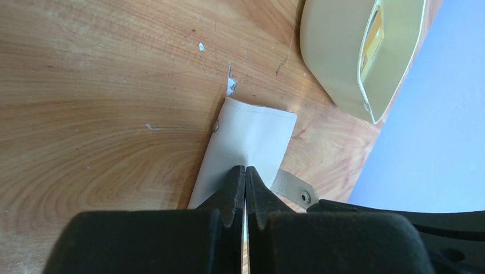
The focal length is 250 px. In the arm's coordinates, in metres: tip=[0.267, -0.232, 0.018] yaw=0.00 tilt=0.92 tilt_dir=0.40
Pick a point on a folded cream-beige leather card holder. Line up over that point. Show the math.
Folded cream-beige leather card holder: at (251, 137)
Where the gripper would land: (229, 161)
Error right in the picture: about 0.008 m
Error up in the picture: about 0.018 m
Picture right, in the arm's axes = (cos(yaw), sin(yaw)) = (cos(0.00), sin(0.00)) = (1.000, 0.000)
Picture up, in the arm's axes = (-sin(yaw), cos(yaw)) = (0.000, 1.000)
Move = error right * picture right + error up * picture up = 0.008 * (1.000, 0.000) + 0.018 * (0.000, 1.000) = (0.008, 0.018) m
Goal = tip + move = (0.267, -0.232) + (0.008, 0.018) = (0.275, -0.214) m
Distance to move = sqrt(0.008^2 + 0.018^2) = 0.01970 m
Already lined up (within 0.02 m)? 0.01970 < 0.02, so yes
